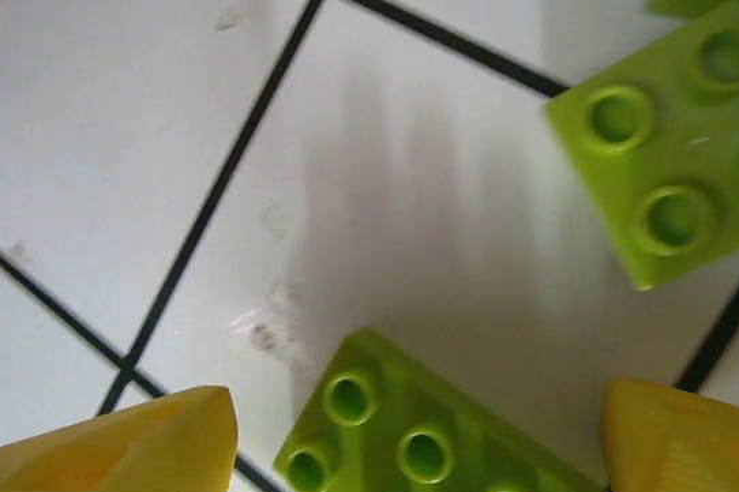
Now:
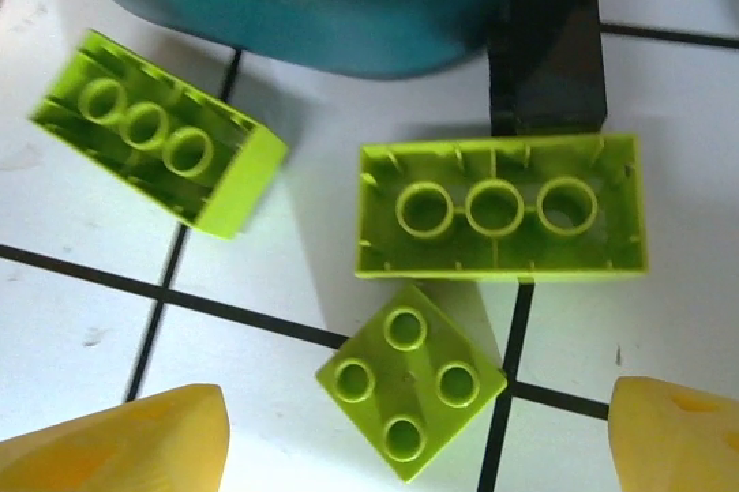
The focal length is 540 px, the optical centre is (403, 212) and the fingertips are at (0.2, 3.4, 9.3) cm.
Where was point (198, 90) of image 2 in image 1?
out of view
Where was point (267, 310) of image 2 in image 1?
[465, 26]
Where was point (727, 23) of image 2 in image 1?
out of view
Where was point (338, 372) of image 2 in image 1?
[592, 103]
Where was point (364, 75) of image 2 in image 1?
out of view
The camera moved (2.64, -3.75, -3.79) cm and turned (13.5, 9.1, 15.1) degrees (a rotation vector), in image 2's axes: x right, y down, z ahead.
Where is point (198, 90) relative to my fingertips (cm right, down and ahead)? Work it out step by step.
In image 1: out of view, so can't triangulate
Depth by eye ≈ 14.0 cm
Right of the camera = (x − centre x) × depth / focal length = (198 − 403) × 14.0 / 540 = -5.3 cm
Down from the camera = (y − centre y) × depth / focal length = (90 − 212) × 14.0 / 540 = -3.2 cm
From the fingertips = (right, down, depth) − fingertips = (-5.3, -3.2, 14.0) − (0.2, 3.4, 9.3) = (-5.5, -6.6, 4.7) cm
Between the fingers? no
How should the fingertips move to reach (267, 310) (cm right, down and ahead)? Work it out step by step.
In image 1: (465, 26)
Lens distortion: small
Without the rotation = (465, 26) rotated by (-13.5, -9.1, -15.1) degrees = (347, 161)
Shift in y = 161 − 310 = -149 px
Pixels from centre = 161 − 212 = -51 px
Depth = (focal length × move down − pixels from centre × move ahead) / shift = (540 × (-3.75) − (-51) × (-3.79)) / (-149) = (-2025 − 193.29) / (-149) = -2218.29 / (-149) = 14.9 cm
Right of the camera = (x − centre x) × depth / focal length = (267 − 403) × 14.9 / 540 = -3.8 cm
Down from the camera = (y − centre y) × depth / focal length = (310 − 212) × 14.9 / 540 = 2.7 cm
From the fingertips = (right, down, depth) − fingertips = (-3.8, 2.7, 14.9) − (0.2, 3.4, 9.3) = (-4.0, -0.7, 5.6) cm
Between the fingers? no
